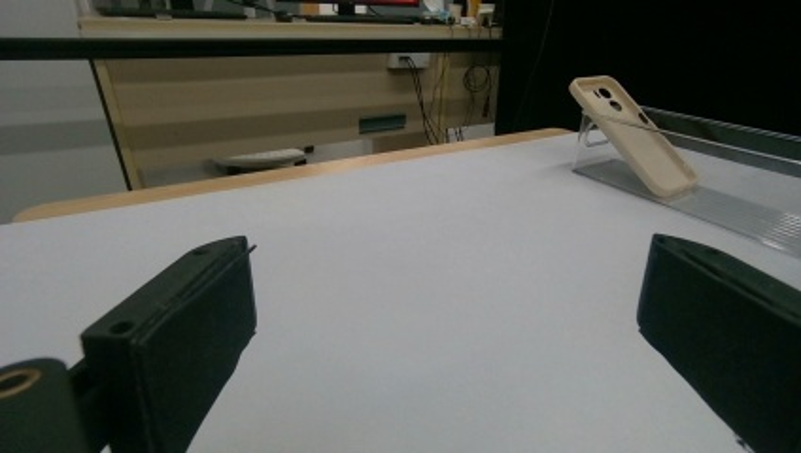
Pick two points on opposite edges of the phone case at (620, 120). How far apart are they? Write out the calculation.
Actual size ≈ 17.5 cm
Endpoints: (583, 77), (683, 193)
Apparent size = sqrt((683 - 583)^2 + (193 - 77)^2) = 153 px
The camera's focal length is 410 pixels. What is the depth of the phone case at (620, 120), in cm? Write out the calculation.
Depth = focal length * actual size / apparent size = 410 * 17.5 / 153 = 46.9 cm
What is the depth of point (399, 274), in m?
0.291
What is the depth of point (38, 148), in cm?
111.4
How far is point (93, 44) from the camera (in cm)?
85.6
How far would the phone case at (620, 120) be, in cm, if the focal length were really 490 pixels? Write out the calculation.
Depth = focal length * actual size / apparent size = 490 * 17.5 / 153 = 56.0 cm
